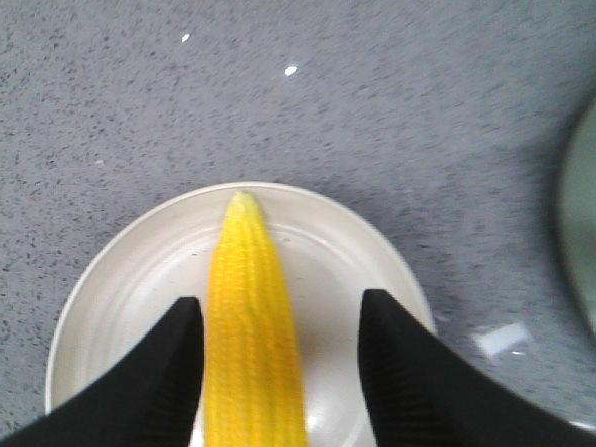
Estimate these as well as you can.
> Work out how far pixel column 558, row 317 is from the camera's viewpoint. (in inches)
11.7
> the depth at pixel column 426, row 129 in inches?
12.7
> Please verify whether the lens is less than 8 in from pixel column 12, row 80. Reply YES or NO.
NO
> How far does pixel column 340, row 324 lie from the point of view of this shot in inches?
11.0
